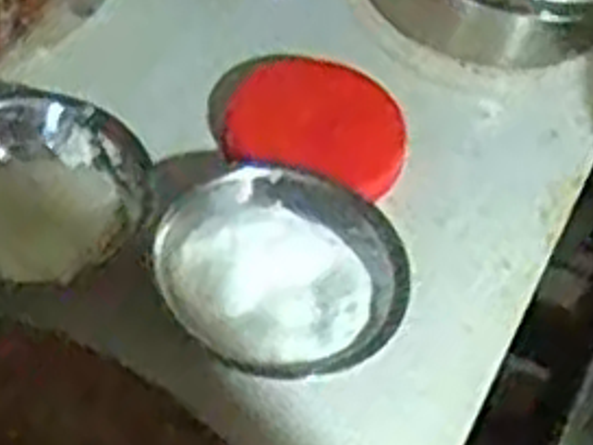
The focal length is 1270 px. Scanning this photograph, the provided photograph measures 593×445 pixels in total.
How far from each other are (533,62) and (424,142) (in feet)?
0.436

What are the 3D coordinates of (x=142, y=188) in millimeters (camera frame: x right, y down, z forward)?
(-104, -23, 858)

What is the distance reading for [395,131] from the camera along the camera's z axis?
94.4 cm

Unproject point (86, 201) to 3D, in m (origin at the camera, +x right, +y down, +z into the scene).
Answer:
(-0.140, -0.014, 0.839)

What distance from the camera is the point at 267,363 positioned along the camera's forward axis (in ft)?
2.568

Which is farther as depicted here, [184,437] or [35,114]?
[35,114]

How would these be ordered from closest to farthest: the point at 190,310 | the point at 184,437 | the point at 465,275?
the point at 184,437, the point at 190,310, the point at 465,275

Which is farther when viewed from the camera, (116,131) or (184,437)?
(116,131)

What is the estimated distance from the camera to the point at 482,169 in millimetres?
937

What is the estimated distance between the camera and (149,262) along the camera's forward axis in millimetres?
805

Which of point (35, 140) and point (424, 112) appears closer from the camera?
point (35, 140)

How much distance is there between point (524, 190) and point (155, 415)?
37.9cm

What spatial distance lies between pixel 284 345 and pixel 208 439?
0.431 feet

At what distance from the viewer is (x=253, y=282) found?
82.4 cm

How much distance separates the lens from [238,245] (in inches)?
32.97

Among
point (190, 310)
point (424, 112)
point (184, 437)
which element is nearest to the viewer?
point (184, 437)

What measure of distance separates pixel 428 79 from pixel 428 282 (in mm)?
202

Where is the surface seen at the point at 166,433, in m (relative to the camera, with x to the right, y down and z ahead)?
(-0.068, 0.111, 0.667)

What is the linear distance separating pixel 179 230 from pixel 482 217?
22.5 cm

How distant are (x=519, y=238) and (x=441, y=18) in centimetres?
21.3

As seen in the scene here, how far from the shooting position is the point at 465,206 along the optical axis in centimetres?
91.2

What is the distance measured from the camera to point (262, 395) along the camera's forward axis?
78.1cm

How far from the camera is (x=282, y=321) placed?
803 millimetres
